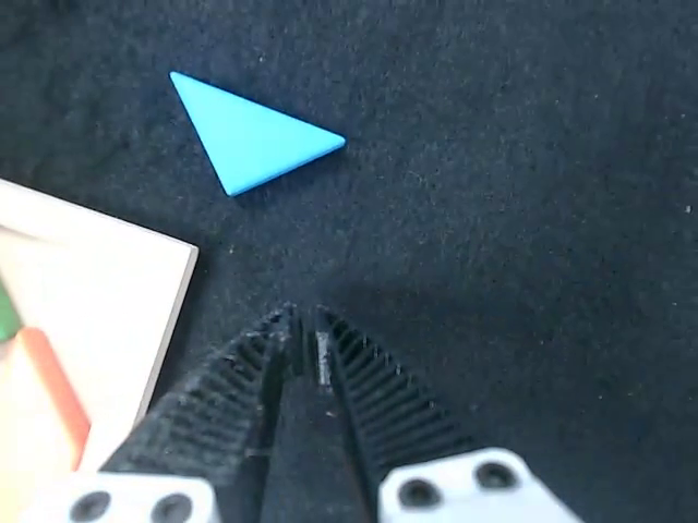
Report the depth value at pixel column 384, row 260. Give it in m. Maybe 0.141 metres.
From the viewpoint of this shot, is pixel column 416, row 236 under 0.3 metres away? Yes.
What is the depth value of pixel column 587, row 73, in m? Depth: 0.143 metres.
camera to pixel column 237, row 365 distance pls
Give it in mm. About 105 millimetres.
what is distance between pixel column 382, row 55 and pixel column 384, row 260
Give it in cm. About 5.7 centimetres.
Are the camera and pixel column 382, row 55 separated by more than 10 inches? No.
